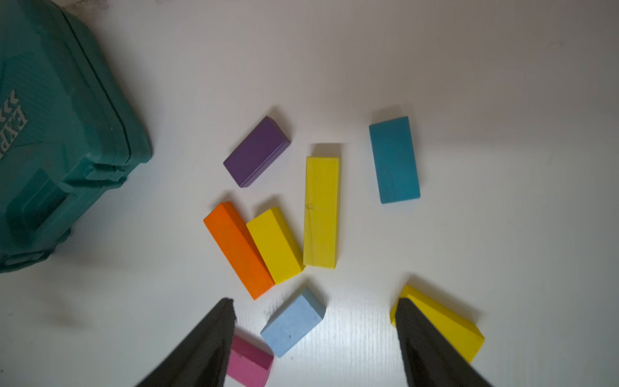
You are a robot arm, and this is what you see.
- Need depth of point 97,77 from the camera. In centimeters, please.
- 21.7 centimeters.
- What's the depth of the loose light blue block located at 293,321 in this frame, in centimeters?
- 20.1 centimeters.
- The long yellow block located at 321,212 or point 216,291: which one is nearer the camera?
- The long yellow block located at 321,212.
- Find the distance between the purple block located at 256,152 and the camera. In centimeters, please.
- 19.8 centimeters.
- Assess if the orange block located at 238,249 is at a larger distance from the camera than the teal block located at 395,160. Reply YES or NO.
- YES.
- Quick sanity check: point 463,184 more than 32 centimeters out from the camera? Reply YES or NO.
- NO.
